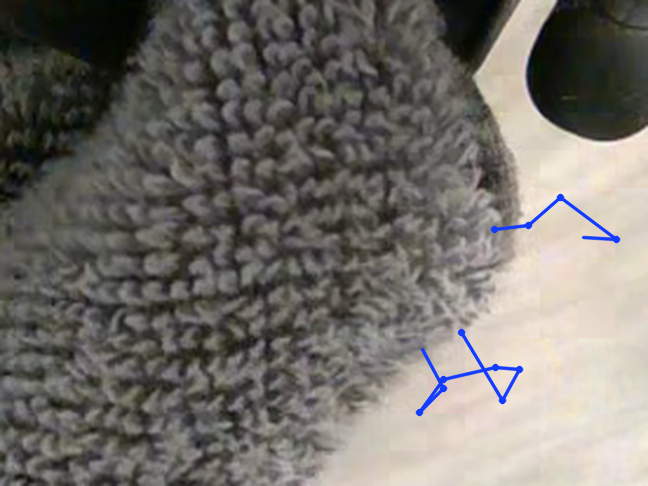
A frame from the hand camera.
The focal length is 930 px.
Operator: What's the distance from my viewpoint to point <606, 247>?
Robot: 19 inches.
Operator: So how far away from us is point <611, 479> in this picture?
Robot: 18 inches.
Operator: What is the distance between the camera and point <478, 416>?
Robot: 19 inches.
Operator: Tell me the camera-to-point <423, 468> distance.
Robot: 20 inches.
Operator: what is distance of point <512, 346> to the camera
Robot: 19 inches.
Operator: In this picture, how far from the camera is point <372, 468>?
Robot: 20 inches.
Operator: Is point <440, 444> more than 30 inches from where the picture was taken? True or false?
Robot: False.
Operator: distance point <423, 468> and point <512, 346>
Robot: 3 inches.
